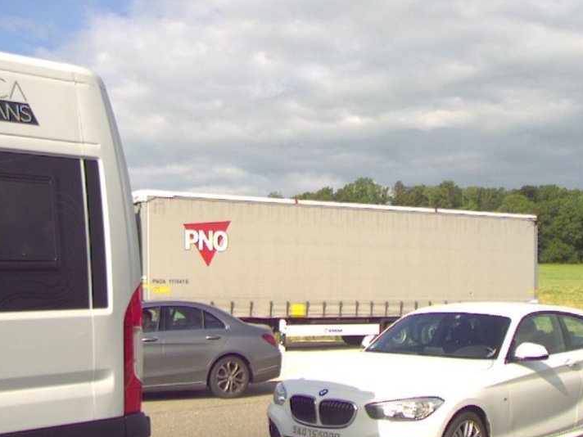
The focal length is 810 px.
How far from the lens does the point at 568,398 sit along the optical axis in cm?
746

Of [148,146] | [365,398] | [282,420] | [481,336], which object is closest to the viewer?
[148,146]

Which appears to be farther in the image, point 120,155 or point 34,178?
point 120,155

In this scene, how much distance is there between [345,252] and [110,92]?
19.6 m

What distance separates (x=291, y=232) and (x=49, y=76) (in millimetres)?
18863

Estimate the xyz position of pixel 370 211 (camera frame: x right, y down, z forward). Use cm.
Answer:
(223, -15, 2386)

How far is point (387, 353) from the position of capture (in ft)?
23.3

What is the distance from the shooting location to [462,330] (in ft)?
27.9

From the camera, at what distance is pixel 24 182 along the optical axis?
3432 millimetres

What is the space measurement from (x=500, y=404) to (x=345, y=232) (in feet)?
55.2

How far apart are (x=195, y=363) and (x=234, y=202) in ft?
34.1

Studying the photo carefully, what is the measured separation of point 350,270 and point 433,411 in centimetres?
1729

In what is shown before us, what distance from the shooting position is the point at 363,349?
24.8 feet

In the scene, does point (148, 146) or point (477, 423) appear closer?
point (148, 146)

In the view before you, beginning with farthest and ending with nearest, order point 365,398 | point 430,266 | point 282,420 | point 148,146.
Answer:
point 430,266 > point 282,420 > point 365,398 > point 148,146

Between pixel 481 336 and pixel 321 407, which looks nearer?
pixel 321 407

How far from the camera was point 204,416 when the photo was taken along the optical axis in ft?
31.7

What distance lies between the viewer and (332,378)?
6.55 m

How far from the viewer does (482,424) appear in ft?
21.2

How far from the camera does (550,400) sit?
282 inches

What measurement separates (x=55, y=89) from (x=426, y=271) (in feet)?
71.5

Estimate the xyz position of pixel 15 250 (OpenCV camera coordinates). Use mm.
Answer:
(-1180, 129, 3375)

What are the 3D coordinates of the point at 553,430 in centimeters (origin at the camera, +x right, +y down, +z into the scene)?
(228, 179, 724)
